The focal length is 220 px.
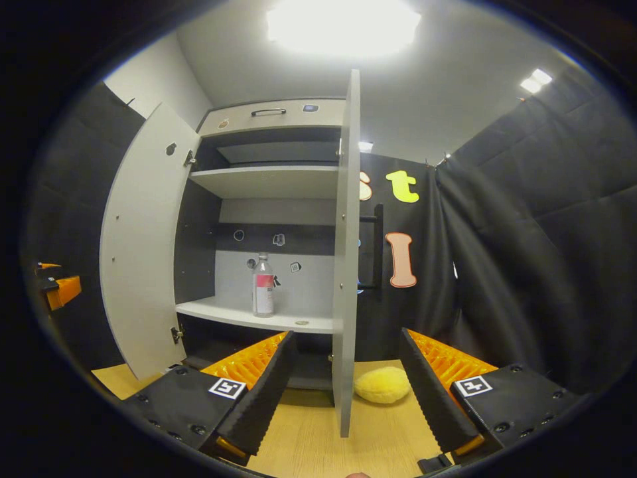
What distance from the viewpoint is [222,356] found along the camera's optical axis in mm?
536

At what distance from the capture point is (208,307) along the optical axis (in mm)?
555

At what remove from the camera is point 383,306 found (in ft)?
2.92

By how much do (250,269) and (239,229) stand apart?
0.581ft

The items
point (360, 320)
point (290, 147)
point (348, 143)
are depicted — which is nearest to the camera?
point (348, 143)

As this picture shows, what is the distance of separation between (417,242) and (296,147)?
771 mm

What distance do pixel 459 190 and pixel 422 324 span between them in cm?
85.4

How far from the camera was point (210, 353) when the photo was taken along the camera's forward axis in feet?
1.74

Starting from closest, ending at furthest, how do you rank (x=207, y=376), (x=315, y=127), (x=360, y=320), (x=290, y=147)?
1. (x=207, y=376)
2. (x=315, y=127)
3. (x=290, y=147)
4. (x=360, y=320)

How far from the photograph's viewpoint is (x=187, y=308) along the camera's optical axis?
49.4 cm

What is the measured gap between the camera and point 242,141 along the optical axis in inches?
25.30

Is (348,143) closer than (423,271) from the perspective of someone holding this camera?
Yes

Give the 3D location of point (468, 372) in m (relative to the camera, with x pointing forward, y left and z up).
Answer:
(0.065, -0.071, -0.076)

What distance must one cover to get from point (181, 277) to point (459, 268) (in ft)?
3.91

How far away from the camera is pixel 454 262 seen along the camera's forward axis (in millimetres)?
935

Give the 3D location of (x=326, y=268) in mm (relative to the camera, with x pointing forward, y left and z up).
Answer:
(781, -30, -125)

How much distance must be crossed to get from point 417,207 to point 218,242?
101.5 cm

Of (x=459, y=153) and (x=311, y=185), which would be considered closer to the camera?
(x=311, y=185)

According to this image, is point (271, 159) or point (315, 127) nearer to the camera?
point (315, 127)

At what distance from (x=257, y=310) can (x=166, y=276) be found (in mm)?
286

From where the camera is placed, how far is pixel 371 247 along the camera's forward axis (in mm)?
925

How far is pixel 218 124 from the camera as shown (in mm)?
583

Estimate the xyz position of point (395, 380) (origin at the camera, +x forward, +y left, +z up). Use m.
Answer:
(0.483, -0.221, -0.497)
